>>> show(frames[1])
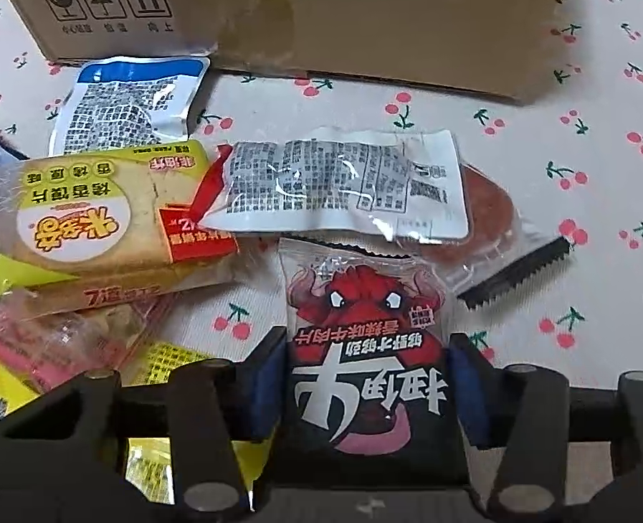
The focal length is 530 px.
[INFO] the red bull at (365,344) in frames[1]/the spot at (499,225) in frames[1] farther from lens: the spot at (499,225) in frames[1]
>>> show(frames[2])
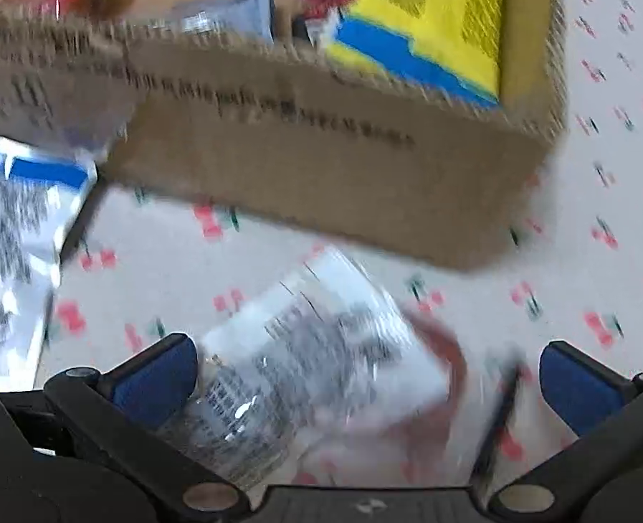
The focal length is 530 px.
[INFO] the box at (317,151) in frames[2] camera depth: 14.4 cm
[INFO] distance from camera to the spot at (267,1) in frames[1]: 18.8 cm
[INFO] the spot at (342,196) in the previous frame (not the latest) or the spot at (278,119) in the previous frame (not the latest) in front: the spot at (342,196) in the previous frame (not the latest)
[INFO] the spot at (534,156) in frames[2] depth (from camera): 12.4 cm
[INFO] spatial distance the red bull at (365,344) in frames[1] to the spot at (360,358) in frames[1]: 0.4 cm
